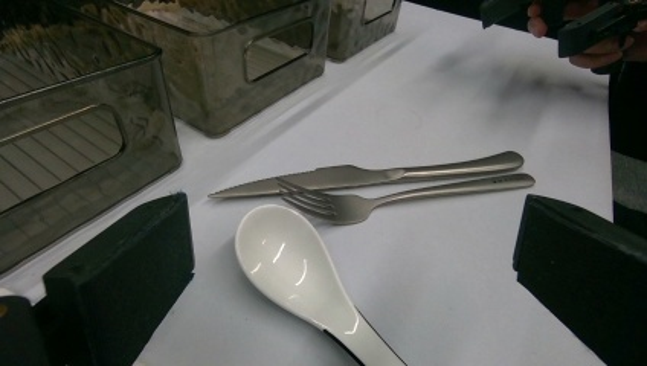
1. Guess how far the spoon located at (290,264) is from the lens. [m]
around 0.168 m
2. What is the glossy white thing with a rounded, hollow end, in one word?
Spoon
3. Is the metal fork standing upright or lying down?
The fork is lying down on the table.
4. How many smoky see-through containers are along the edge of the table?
Three containers
